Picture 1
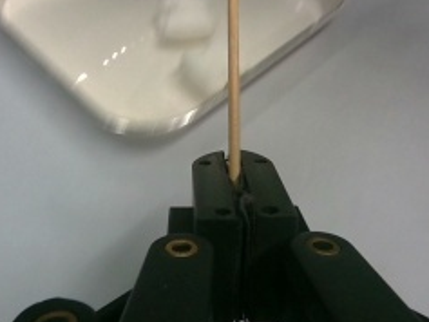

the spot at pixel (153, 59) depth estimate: 192 mm.
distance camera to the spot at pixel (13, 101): 176 mm.
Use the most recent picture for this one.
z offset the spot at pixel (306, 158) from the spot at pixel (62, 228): 25 mm.
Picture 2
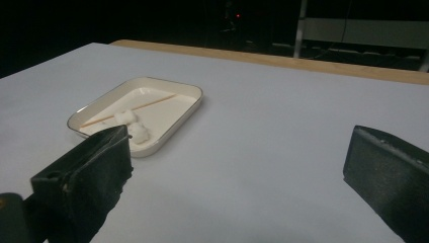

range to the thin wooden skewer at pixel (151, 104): 343 mm.
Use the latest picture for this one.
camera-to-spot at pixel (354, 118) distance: 280 mm.
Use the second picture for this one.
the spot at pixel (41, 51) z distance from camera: 769 mm.
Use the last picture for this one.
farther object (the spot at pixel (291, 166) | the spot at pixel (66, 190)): The spot at pixel (291, 166).
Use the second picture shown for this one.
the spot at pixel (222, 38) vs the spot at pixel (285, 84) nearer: The spot at pixel (285, 84).
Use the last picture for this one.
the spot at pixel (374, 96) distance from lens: 312 mm.
